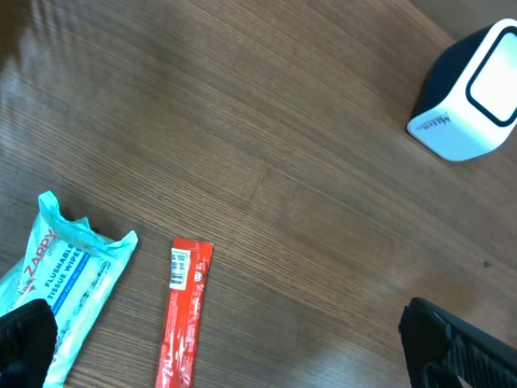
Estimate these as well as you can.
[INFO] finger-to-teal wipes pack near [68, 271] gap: 18.5 cm
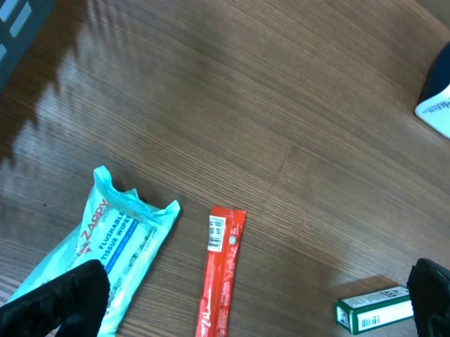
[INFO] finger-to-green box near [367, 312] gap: 26.5 cm
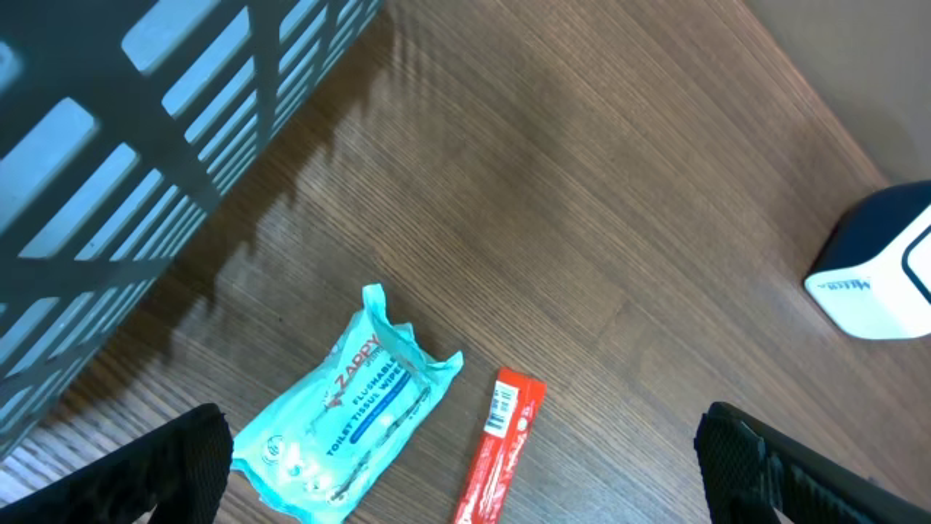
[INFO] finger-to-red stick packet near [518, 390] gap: 22.4 cm
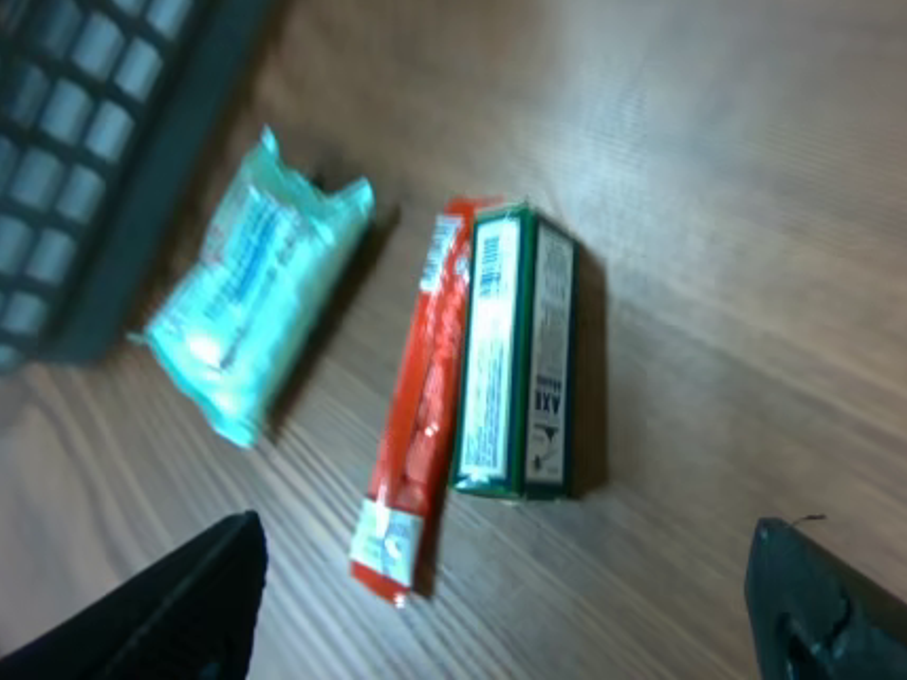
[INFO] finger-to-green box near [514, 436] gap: 11.2 cm
